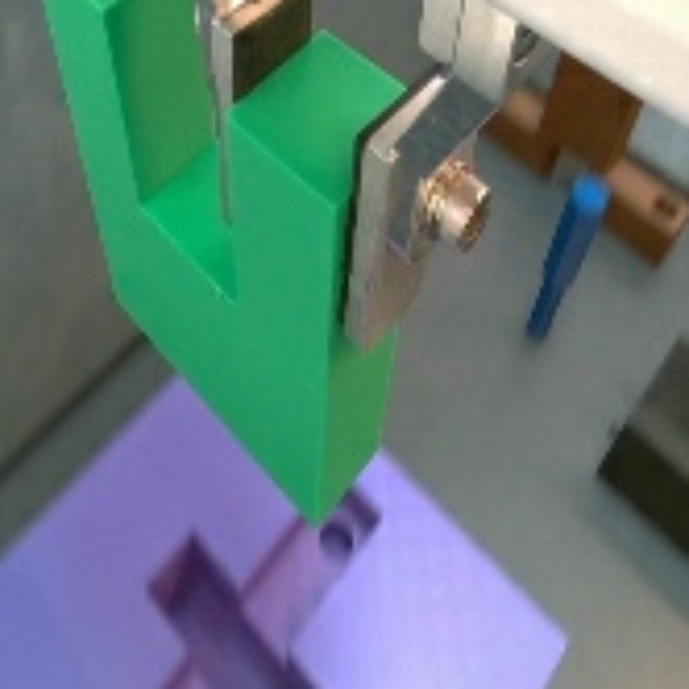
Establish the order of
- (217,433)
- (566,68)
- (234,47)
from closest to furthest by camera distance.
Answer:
(234,47) → (217,433) → (566,68)

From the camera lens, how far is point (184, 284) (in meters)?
0.194

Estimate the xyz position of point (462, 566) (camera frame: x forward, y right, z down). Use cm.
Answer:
(34.1, 6.0, 8.6)

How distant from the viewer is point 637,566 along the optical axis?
1.351ft

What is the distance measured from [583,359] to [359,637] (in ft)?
0.832

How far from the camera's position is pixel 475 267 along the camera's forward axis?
1.703 ft

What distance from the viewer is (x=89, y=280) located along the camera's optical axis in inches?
16.75

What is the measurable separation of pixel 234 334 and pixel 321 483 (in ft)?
0.138

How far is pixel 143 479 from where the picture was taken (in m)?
0.346

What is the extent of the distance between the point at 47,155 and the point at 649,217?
0.436 metres

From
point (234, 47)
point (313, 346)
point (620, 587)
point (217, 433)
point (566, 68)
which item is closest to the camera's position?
point (234, 47)

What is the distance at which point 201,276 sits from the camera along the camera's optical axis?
0.604 ft

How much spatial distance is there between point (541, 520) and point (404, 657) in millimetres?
143

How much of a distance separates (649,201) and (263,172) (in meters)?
0.462

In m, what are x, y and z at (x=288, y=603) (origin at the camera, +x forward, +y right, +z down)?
(0.343, -0.030, 0.104)

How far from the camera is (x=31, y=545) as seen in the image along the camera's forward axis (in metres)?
0.320

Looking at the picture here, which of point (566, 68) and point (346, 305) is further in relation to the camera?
point (566, 68)

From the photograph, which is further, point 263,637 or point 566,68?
point 566,68

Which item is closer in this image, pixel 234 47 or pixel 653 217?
pixel 234 47

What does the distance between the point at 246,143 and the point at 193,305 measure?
6.8 cm

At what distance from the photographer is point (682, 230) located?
558 millimetres

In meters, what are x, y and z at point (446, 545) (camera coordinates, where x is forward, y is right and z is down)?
(0.346, 0.052, 0.079)

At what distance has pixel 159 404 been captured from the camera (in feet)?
1.209
